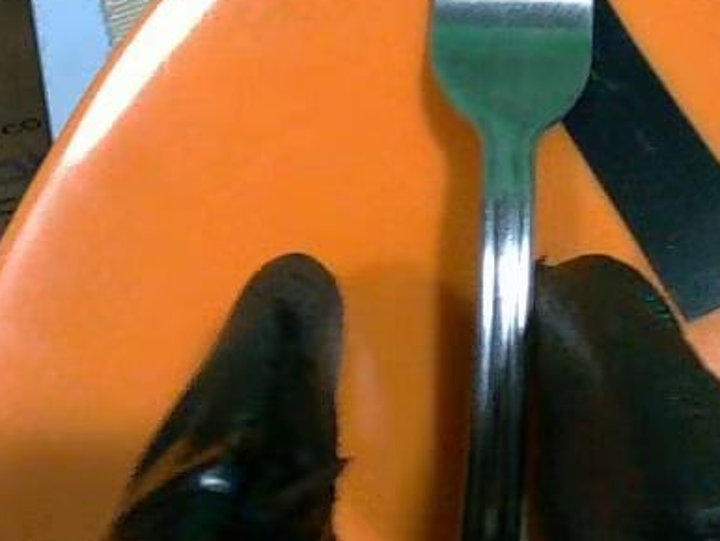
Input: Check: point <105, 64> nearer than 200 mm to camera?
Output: yes
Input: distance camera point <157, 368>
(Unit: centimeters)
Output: 10.8
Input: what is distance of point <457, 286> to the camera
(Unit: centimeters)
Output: 10.7
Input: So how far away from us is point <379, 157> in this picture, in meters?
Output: 0.113
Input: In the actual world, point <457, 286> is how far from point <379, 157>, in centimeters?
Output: 2.3
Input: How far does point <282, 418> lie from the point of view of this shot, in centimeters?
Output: 7.4
